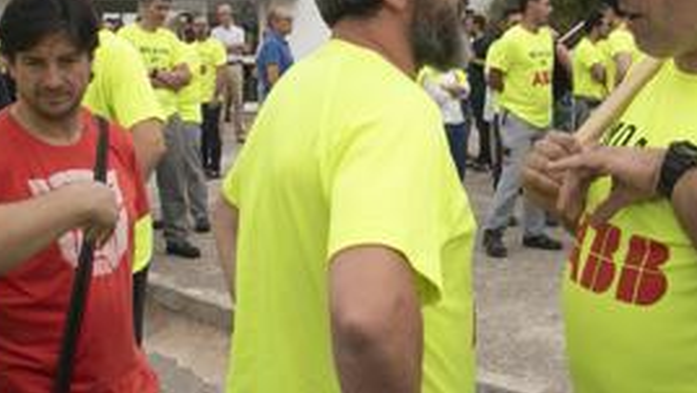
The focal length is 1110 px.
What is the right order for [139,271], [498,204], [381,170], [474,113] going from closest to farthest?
1. [381,170]
2. [139,271]
3. [498,204]
4. [474,113]

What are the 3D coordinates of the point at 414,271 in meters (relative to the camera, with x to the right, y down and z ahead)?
(0.10, 0.11, 1.67)

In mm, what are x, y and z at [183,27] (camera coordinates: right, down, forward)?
(-2718, -2813, 18690)

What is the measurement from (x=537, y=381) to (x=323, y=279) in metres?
3.84

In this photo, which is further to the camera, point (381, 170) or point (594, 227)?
point (594, 227)

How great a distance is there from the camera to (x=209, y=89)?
12.0m

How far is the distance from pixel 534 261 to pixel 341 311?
7.00 m

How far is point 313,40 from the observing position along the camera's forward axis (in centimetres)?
2661

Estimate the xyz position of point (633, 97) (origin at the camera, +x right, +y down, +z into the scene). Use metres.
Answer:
(0.63, -0.22, 2.39)

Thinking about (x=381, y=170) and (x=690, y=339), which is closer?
(x=381, y=170)

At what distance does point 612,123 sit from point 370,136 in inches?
35.1

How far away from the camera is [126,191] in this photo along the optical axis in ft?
11.3

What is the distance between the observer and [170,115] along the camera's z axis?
9.37 m

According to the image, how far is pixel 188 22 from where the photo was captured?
59.5 feet

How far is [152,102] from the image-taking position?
16.7ft

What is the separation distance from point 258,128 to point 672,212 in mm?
772

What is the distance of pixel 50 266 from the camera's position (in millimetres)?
3130

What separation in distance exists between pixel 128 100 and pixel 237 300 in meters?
3.09

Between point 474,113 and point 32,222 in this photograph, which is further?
point 474,113

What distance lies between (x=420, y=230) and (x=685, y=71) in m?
0.82

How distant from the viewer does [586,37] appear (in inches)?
409

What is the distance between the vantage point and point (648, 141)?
2.17 meters

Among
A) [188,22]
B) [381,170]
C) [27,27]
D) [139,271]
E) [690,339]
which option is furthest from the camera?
[188,22]
